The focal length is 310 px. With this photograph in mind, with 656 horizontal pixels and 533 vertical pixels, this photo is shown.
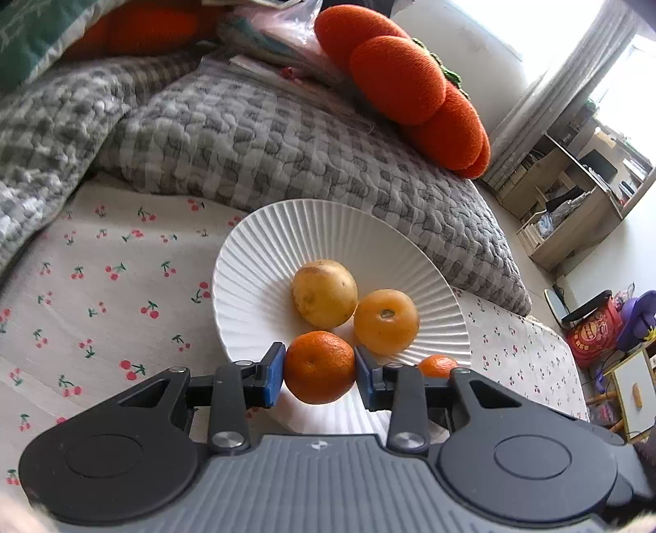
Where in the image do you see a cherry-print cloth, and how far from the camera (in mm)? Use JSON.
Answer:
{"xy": [103, 295], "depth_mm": 176}

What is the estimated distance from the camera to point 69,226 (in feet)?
0.615

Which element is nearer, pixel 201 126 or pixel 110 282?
pixel 110 282

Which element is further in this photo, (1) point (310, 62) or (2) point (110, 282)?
(1) point (310, 62)

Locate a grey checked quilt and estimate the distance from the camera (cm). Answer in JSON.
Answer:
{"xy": [287, 144], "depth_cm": 26.8}

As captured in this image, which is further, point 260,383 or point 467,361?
point 467,361

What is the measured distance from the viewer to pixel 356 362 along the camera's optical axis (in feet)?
0.435

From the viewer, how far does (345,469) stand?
0.173ft

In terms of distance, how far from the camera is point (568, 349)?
43.1 centimetres

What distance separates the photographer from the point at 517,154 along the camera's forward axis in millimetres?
1763

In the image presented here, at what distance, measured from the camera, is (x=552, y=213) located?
1497 millimetres

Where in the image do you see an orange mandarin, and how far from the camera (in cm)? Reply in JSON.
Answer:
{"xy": [319, 367], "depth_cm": 13.0}

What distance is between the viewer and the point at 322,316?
0.695ft

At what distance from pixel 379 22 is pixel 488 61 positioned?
2039 mm

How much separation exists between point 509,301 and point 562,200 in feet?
5.545

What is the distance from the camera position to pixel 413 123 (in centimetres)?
33.9

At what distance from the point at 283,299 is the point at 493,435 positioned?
0.179m

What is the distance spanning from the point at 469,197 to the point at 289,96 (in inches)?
11.25

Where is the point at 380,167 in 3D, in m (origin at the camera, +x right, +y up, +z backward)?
(0.067, 0.122, -0.312)

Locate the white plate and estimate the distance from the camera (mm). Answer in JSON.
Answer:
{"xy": [263, 263], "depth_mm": 218}

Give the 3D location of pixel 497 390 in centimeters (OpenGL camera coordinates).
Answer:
(5.4, -3.3, -7.6)
